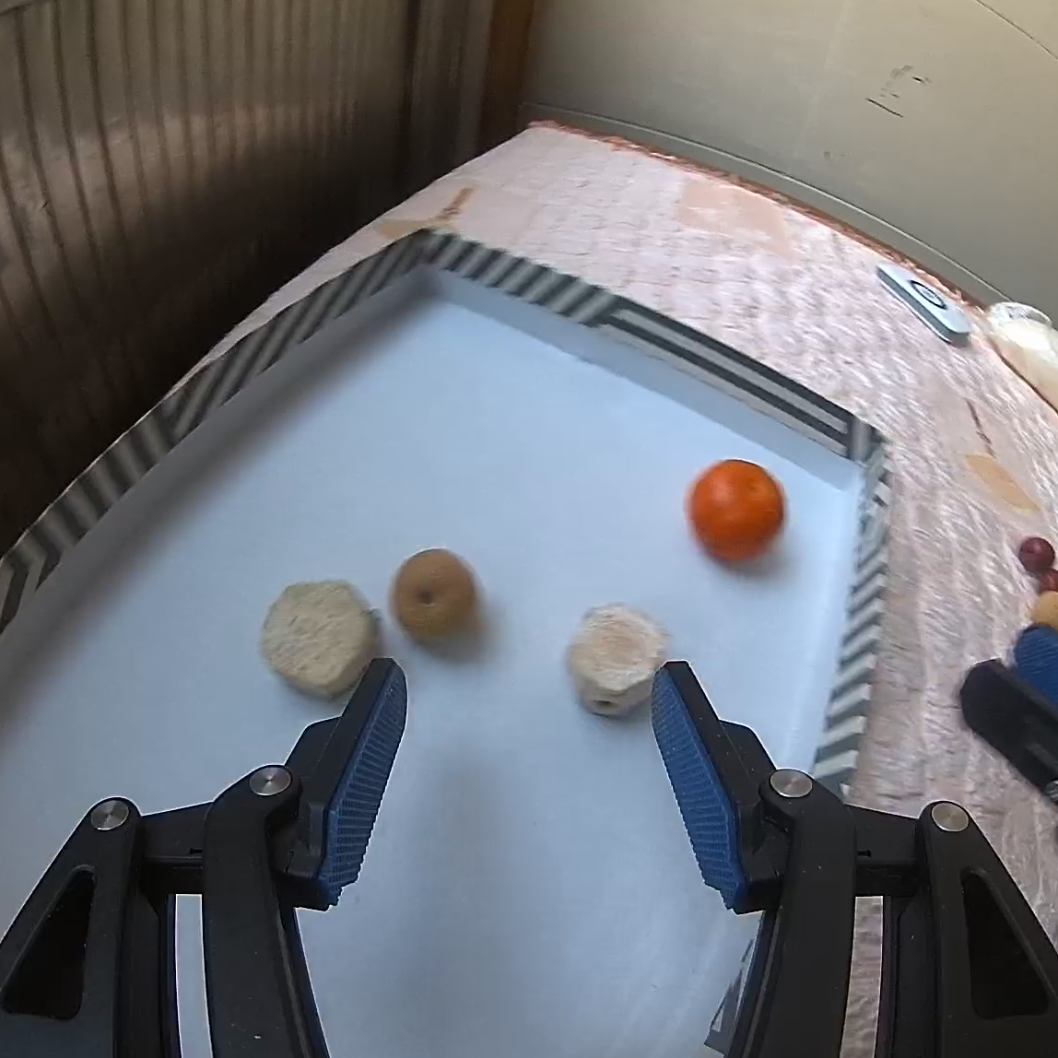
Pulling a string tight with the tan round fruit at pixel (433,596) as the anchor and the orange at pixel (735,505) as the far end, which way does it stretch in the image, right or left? right
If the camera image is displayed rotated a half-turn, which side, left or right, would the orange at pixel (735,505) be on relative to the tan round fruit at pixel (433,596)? left
